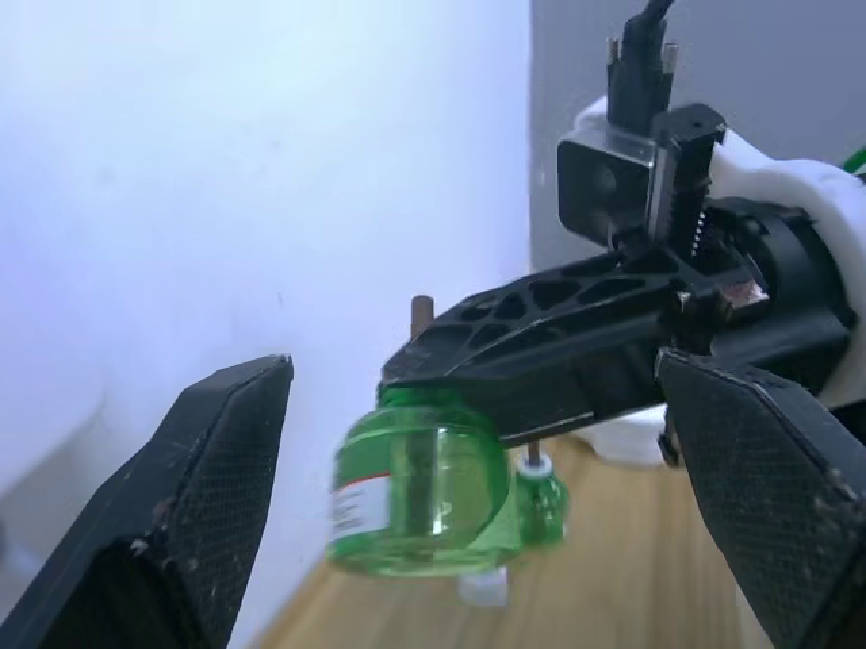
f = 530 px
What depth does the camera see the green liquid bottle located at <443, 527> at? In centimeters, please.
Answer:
about 9.8 centimeters
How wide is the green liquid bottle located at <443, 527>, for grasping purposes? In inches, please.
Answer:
about 1.4 inches
